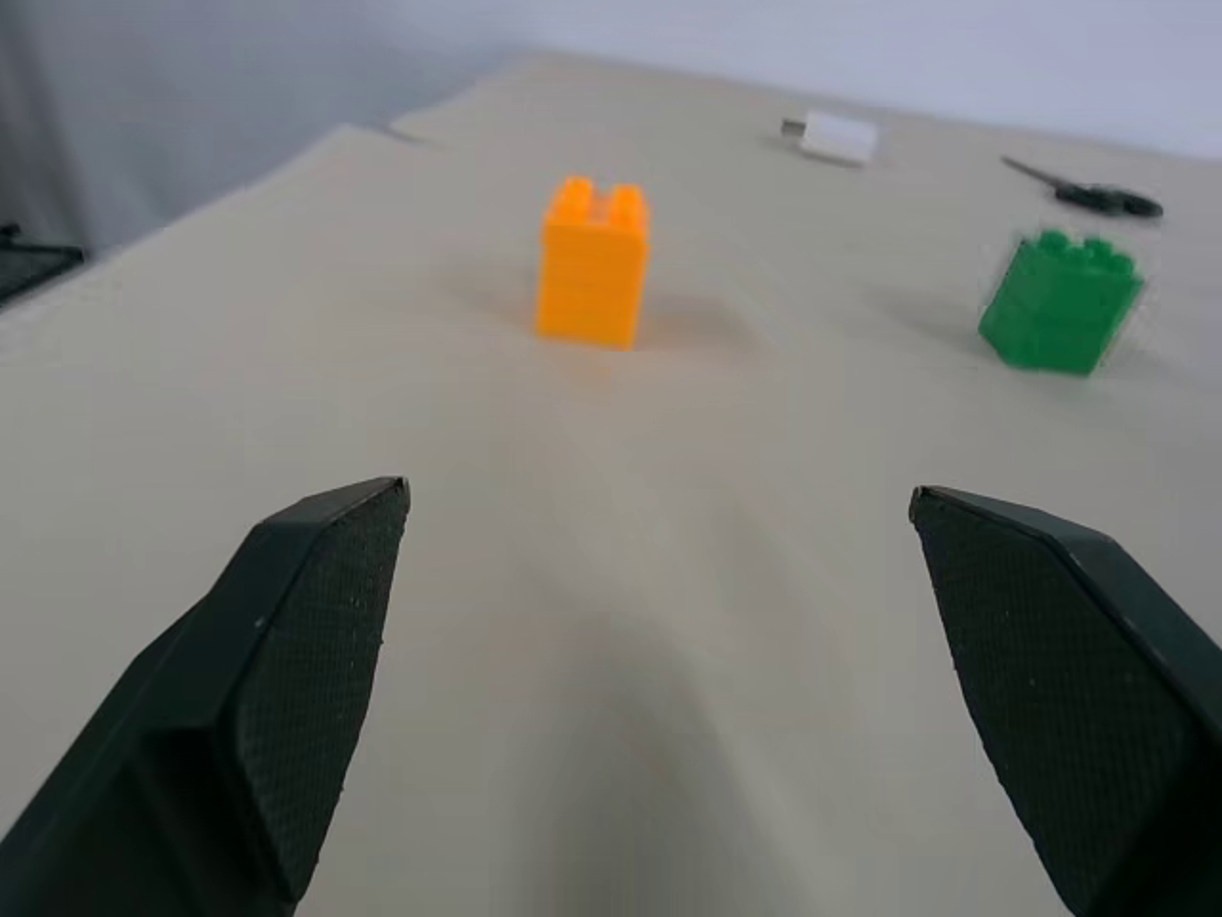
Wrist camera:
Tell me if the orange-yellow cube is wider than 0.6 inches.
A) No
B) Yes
B) Yes
